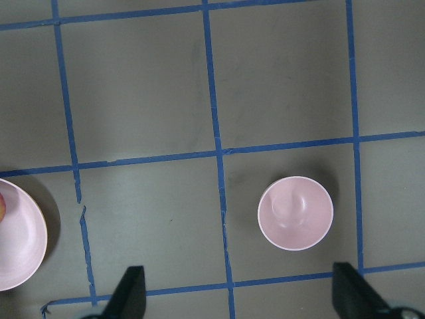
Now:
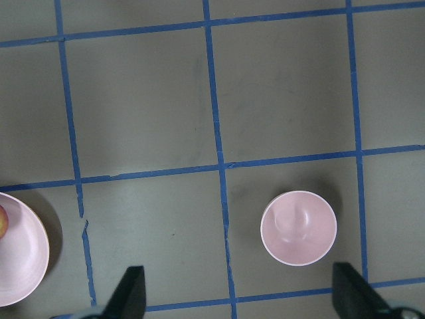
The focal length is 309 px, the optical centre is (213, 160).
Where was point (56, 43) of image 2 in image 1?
[52, 27]
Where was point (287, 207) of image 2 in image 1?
[284, 193]
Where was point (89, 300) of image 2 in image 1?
[87, 285]
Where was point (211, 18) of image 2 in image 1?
[209, 1]
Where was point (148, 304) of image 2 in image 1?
[147, 289]
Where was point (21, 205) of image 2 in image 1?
[19, 190]
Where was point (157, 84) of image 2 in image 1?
[155, 68]
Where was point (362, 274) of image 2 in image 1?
[358, 259]
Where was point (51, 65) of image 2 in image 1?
[47, 49]
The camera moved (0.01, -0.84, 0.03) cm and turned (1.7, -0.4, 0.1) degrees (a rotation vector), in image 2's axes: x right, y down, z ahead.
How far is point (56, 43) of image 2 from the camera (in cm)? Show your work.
Match in image 1: (52, 27)
Lens distortion: small
Without the rotation = (52, 27) rotated by (-1.7, 0.4, -0.1) degrees = (56, 38)
Disparity in y = 38 - 43 = -5 px, too small to triangulate
Depth ≈ 50.3 cm
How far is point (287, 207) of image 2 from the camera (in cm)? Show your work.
Match in image 1: (284, 193)
Lens distortion: small
Without the rotation = (284, 193) rotated by (-1.7, 0.4, -0.1) degrees = (287, 202)
Disparity in y = 202 - 207 = -5 px, too small to triangulate
Depth ≈ 53.0 cm
